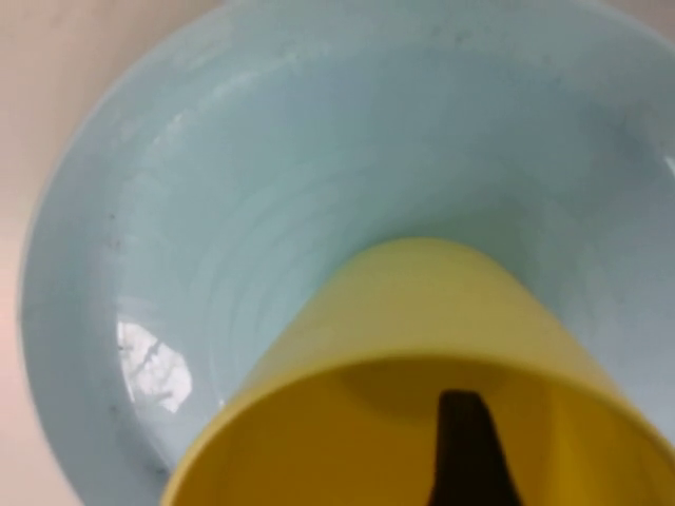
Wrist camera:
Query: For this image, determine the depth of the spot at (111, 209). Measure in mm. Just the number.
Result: 178
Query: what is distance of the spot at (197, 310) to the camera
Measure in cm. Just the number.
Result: 18.3
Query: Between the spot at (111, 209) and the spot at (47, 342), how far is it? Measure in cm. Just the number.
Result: 4.8
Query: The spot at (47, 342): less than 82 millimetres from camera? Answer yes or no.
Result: No
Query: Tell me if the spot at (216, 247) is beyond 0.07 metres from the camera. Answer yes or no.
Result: Yes
